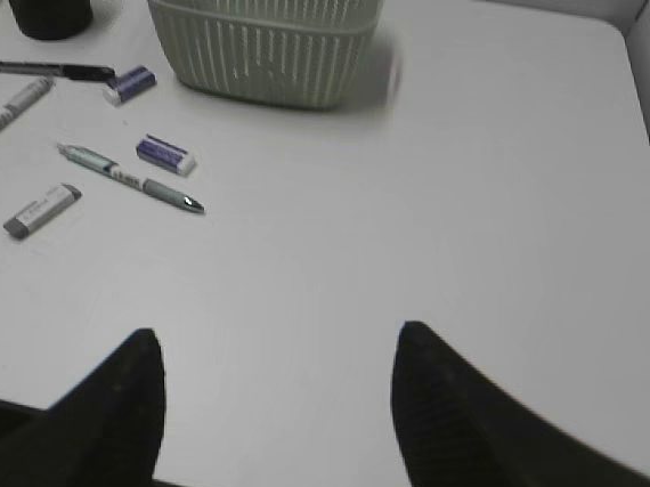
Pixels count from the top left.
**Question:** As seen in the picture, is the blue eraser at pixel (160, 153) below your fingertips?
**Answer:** No.

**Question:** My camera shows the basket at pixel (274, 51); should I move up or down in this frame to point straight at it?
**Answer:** Looks like up.

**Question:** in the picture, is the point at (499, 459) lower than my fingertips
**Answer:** Yes.

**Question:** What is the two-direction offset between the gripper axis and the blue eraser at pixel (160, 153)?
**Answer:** You'd move 0.098 meters left and 0.049 meters down.

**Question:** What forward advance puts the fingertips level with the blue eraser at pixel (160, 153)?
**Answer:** It's 0.379 meters.

